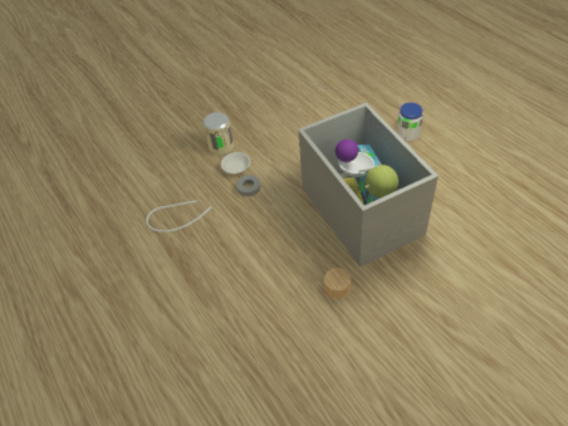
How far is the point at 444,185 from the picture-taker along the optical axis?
4.678 ft

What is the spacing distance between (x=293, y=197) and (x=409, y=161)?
1.150 ft

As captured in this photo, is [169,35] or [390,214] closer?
[390,214]

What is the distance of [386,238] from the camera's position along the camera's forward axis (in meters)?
1.244

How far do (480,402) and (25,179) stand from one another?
1.342 meters

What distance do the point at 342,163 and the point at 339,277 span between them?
0.292 metres

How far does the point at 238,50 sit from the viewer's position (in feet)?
6.249

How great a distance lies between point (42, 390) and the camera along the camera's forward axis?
1.158 metres

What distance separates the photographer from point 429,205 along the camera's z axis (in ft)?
4.039

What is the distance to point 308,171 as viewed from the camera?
134.9 centimetres

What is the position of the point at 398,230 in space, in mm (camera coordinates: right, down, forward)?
(276, 42, 1247)

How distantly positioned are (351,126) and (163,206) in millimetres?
551

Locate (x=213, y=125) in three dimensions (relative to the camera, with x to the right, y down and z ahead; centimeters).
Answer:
(-20.0, -24.9, 148.8)

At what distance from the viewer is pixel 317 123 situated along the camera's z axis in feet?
4.253

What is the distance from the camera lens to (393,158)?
51.23 inches

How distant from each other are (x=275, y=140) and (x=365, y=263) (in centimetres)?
51.4

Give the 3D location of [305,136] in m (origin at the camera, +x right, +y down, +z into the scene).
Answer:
(0.054, -0.187, 1.271)

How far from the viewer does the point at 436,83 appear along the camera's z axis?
1.707 metres

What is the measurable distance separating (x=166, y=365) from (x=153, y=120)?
831 mm
